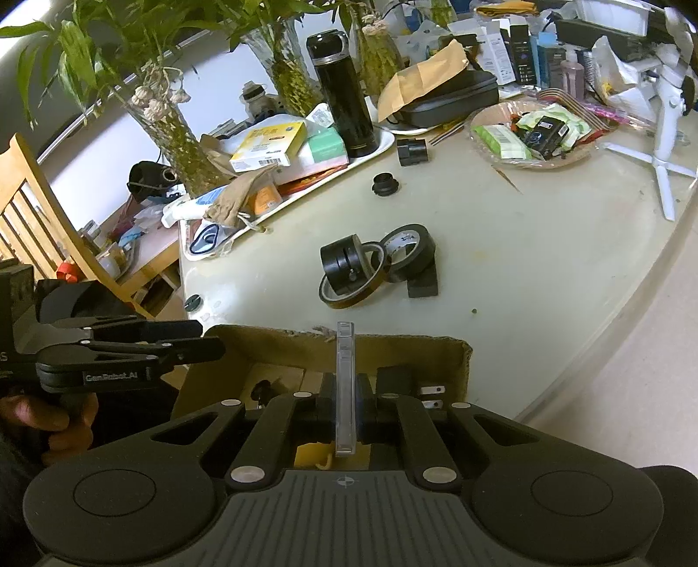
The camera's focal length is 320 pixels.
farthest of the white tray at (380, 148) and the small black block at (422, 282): white tray
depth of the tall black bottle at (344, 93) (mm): 463
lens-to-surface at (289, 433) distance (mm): 76
